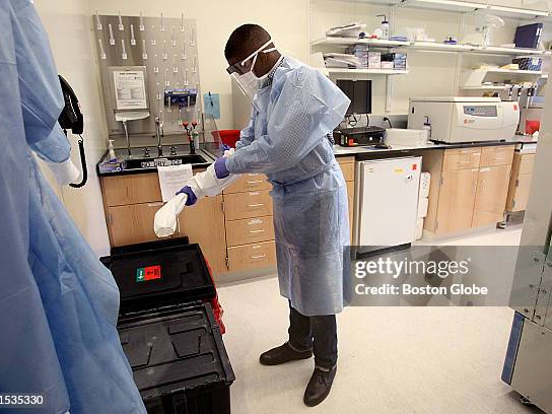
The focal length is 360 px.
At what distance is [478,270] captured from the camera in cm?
282

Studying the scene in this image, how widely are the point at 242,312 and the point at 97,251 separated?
933mm

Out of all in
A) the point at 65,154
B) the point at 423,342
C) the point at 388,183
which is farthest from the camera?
the point at 388,183

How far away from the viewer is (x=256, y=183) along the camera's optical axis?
2.48m

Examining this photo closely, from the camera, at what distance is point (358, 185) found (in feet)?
9.15

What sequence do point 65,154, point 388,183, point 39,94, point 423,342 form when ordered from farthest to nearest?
point 388,183 > point 423,342 > point 65,154 > point 39,94

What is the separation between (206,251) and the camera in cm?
248

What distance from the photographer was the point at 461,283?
2.69 metres

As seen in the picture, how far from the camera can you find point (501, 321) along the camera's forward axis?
7.10ft

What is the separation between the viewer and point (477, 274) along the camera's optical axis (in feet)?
9.07

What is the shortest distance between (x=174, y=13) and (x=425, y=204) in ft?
8.46

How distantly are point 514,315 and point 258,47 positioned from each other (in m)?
1.51

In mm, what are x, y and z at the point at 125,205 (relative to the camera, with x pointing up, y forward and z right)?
(9, 2221, -909)

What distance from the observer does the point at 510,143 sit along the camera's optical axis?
3.26 meters

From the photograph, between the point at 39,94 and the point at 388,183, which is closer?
the point at 39,94

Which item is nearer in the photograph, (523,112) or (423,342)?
(423,342)

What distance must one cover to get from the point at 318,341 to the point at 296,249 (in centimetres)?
46

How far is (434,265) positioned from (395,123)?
4.87 feet

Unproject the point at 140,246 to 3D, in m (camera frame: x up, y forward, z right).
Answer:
(-0.23, 2.13, -0.78)

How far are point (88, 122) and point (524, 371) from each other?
2290 mm

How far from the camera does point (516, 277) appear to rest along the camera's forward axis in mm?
1433

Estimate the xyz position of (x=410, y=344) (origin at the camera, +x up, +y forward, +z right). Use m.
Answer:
(-0.75, 1.96, 0.74)

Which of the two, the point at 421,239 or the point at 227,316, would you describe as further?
the point at 421,239
